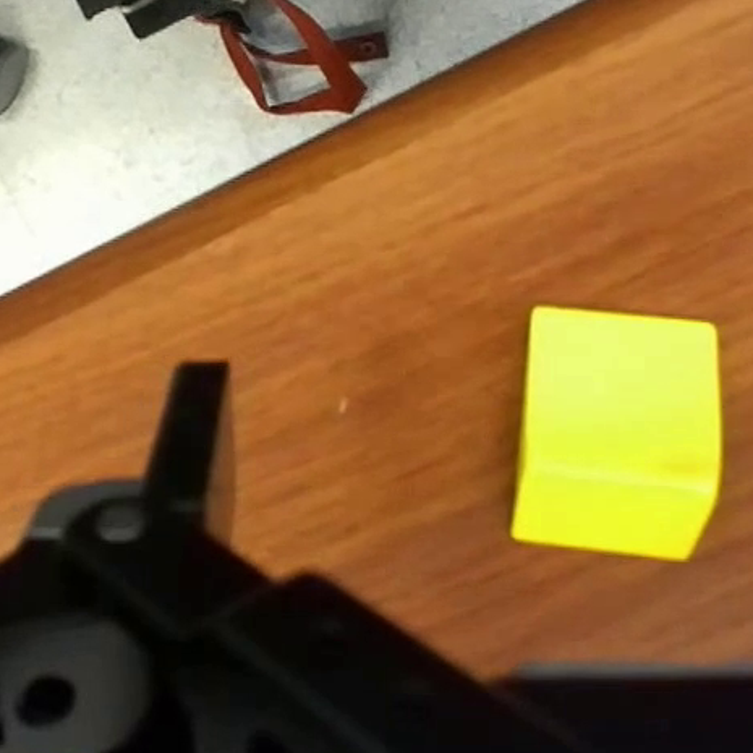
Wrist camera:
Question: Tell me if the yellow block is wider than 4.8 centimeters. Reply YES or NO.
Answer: NO.

